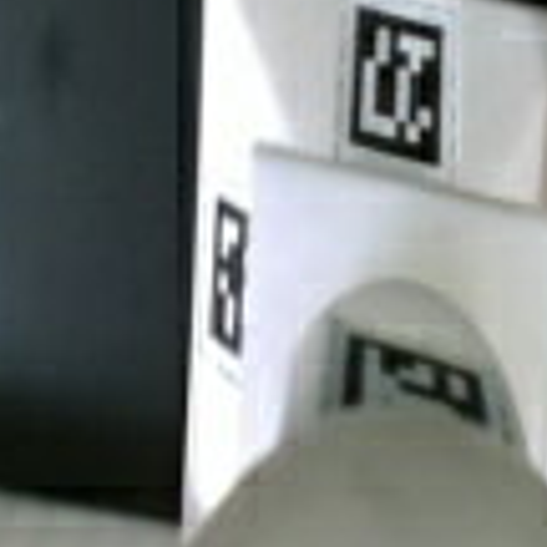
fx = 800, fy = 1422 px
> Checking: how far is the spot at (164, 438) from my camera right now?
21.0 cm.
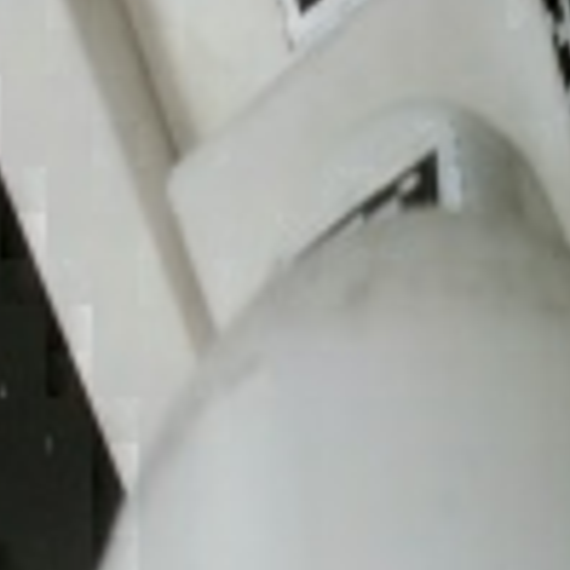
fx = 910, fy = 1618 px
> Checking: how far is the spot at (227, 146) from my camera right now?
14.2 cm.
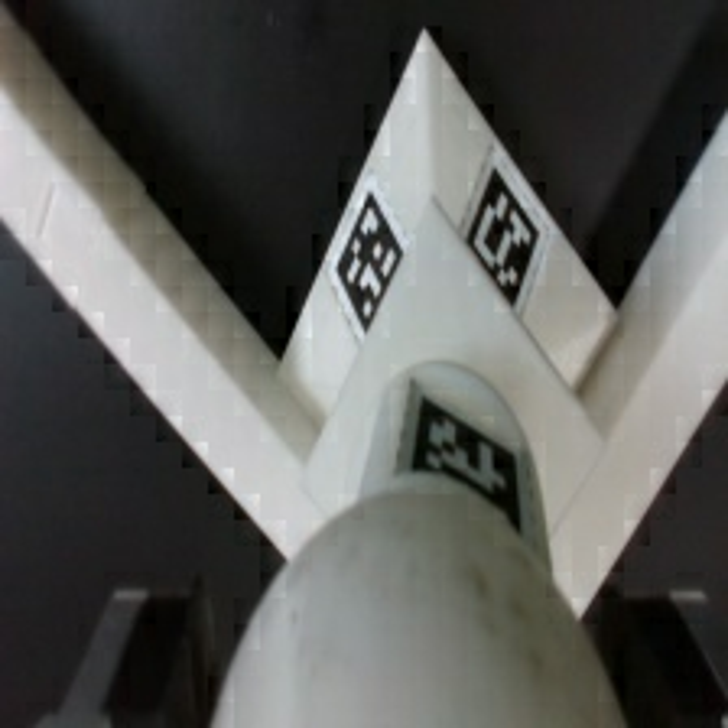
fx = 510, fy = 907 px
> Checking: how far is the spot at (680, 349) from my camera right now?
15.9 cm.
